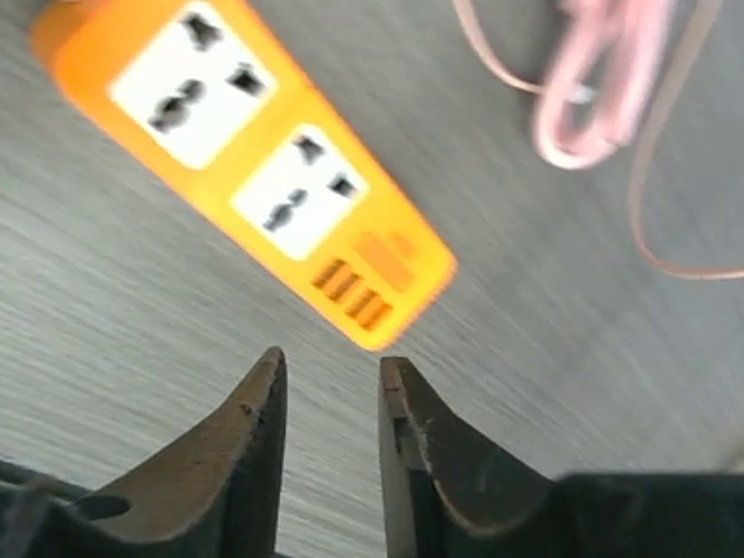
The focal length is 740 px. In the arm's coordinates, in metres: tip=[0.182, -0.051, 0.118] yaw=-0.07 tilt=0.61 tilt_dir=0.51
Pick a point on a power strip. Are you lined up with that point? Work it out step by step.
Power strip: pixel (160, 51)
Where the gripper would land if lowered vertically: (196, 206)
Gap right in the image: about -0.004 m
Gap up in the image: about 0.044 m
Image right, in the arm's axes = (cos(yaw), sin(yaw)) = (cos(-0.07), sin(-0.07)) = (0.998, -0.070)
Image up, in the arm's axes = (-sin(yaw), cos(yaw)) = (0.070, 0.998)
Move = gap right * image right + gap up * image up = -0.004 * (0.998, -0.070) + 0.044 * (0.070, 0.998) = (-0.001, 0.044) m
Goal = tip + move = (0.182, -0.051) + (-0.001, 0.044) = (0.181, -0.007) m
Distance to move = sqrt((-0.001)^2 + 0.044^2) = 0.044 m
Lined up (within 0.02 m)? 0.044 >= 0.02, so no
